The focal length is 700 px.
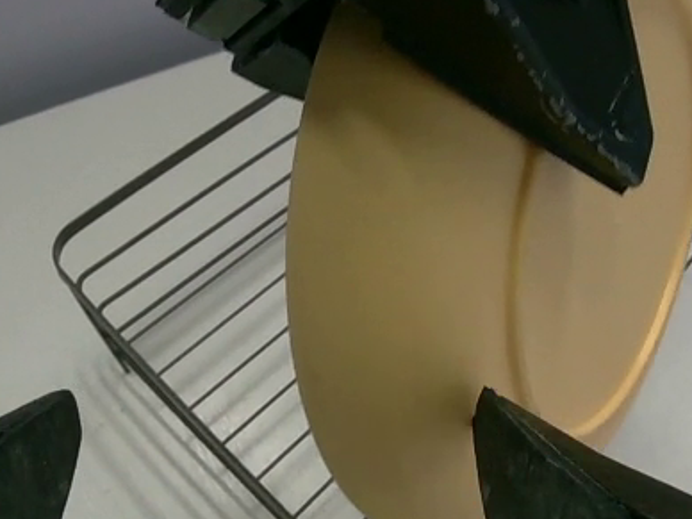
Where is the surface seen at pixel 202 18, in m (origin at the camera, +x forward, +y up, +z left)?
(0.135, 0.045, 0.027)

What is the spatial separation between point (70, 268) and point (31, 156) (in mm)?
115

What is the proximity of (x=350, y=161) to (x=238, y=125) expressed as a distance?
0.473 metres

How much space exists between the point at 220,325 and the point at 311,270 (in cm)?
35.1

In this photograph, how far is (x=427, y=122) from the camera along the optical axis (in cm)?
13.4

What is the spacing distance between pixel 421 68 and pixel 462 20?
17 mm

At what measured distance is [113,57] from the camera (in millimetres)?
614

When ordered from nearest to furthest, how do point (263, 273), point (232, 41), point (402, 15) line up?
1. point (402, 15)
2. point (232, 41)
3. point (263, 273)

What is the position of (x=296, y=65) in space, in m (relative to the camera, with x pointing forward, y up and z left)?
(0.141, 0.038, 0.010)

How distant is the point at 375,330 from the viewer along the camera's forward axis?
0.138m

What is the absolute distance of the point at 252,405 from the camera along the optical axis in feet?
1.450

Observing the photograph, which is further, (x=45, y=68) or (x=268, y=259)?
(x=45, y=68)

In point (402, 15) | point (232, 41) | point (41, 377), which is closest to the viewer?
point (402, 15)

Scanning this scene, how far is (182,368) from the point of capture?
450mm

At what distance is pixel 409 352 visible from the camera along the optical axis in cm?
14.3

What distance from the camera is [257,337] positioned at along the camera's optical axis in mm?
472

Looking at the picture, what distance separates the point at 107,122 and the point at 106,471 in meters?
0.295

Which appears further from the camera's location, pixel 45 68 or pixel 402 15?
pixel 45 68

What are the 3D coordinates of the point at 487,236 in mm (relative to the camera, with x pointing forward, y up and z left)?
(148, 5, -29)

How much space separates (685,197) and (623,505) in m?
0.169

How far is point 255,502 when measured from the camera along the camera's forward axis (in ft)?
1.337

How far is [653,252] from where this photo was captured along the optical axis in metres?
0.216
